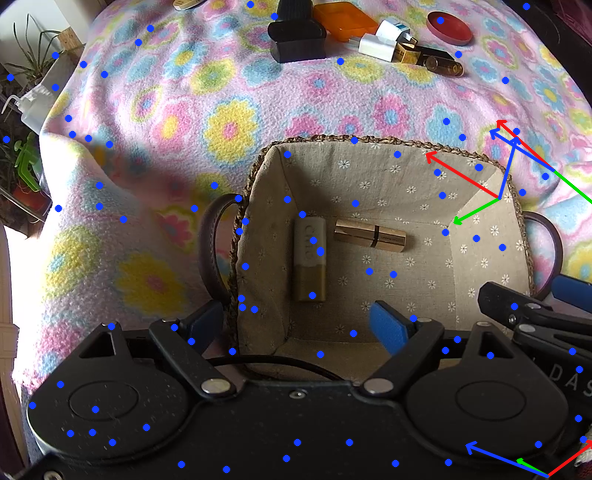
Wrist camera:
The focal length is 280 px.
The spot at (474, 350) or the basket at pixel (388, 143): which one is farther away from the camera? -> The basket at pixel (388, 143)
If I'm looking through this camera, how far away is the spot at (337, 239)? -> 26.8 cm
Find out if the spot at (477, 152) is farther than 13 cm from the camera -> Yes
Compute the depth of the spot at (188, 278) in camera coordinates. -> 19.3 cm
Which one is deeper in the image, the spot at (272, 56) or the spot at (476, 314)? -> The spot at (272, 56)
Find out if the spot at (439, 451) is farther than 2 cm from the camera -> Yes
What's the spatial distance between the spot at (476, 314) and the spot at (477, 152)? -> 15.8 cm
